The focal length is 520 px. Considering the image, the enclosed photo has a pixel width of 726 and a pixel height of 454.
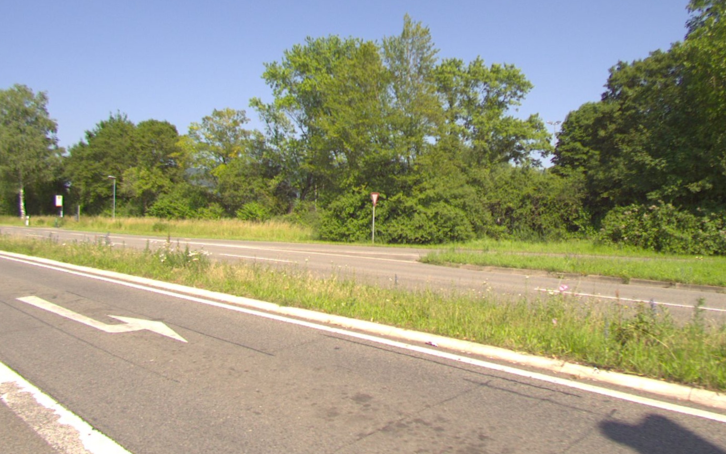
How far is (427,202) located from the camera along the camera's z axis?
27.9 metres

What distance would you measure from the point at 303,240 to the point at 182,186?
122ft

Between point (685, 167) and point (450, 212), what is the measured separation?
433 inches

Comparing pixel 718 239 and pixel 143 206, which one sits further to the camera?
pixel 143 206

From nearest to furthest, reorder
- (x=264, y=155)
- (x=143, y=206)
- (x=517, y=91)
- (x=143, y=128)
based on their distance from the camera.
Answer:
(x=517, y=91) < (x=264, y=155) < (x=143, y=206) < (x=143, y=128)

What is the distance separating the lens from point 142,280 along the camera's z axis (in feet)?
34.6

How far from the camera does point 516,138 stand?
40.7m

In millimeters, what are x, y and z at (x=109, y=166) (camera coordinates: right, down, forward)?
(-33318, -7792, 70151)

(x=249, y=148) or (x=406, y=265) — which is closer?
(x=406, y=265)

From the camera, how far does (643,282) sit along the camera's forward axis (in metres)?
12.4

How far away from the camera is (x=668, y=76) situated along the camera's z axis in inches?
1258

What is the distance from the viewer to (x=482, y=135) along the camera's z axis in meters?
39.3

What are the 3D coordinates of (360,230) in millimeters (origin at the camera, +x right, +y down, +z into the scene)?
(-95, 141, 29260)

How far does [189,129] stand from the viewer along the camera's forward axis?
59650 mm

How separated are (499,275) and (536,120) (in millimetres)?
33097

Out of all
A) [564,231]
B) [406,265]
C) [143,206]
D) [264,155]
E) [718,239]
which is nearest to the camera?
[406,265]

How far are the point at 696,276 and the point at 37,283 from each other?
46.8 ft

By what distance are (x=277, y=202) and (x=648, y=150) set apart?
34663 mm

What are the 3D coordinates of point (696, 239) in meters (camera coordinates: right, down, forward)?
(13.87, 0.49, 21.34)

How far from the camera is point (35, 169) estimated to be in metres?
71.8

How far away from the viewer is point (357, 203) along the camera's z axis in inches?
1147

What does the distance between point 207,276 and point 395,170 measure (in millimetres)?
18370

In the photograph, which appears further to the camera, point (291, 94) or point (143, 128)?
point (143, 128)
